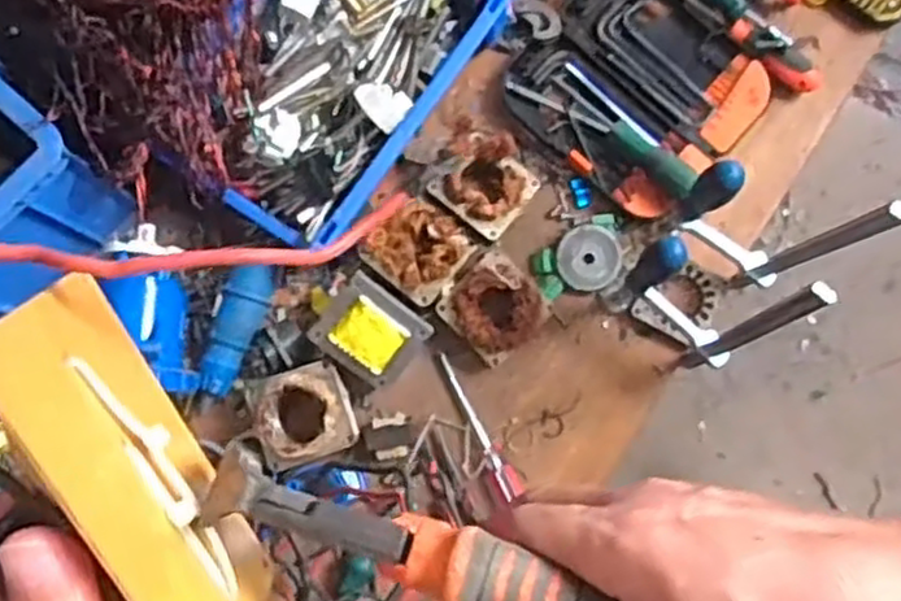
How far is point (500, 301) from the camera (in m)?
0.778
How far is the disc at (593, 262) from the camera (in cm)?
82.4
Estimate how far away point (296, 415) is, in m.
0.742
